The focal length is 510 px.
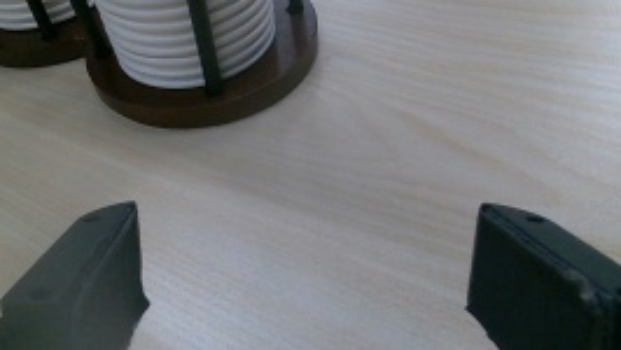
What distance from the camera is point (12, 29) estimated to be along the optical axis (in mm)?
246

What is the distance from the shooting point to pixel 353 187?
0.182 metres

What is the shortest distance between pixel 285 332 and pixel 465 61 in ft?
0.466

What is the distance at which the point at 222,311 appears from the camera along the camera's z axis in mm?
152

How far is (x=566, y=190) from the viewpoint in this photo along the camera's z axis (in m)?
0.177

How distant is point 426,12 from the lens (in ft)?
0.822

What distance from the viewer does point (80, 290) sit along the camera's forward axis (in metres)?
0.067

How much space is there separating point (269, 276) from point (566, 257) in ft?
0.320

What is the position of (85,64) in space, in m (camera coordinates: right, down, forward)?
(-0.102, -0.050, 0.224)

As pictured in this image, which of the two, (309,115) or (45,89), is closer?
(309,115)

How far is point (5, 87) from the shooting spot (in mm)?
232

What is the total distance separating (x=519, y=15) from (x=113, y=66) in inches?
7.27

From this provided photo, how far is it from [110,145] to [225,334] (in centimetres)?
9.9

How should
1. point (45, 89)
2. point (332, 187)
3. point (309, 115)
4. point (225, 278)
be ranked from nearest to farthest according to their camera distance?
1. point (225, 278)
2. point (332, 187)
3. point (309, 115)
4. point (45, 89)

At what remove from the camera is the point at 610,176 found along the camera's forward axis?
0.181 metres

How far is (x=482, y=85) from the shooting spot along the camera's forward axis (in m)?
0.215

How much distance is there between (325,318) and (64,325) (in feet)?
0.320

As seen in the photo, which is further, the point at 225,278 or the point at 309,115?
the point at 309,115

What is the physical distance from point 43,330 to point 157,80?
15.5cm

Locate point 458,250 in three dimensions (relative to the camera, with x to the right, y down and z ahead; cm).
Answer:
(4.6, 2.4, 16.3)

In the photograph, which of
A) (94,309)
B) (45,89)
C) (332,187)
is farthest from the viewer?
(45,89)

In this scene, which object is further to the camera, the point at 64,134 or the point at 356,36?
the point at 356,36

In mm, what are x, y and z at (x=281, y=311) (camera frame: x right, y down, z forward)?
(-9, 42, 152)
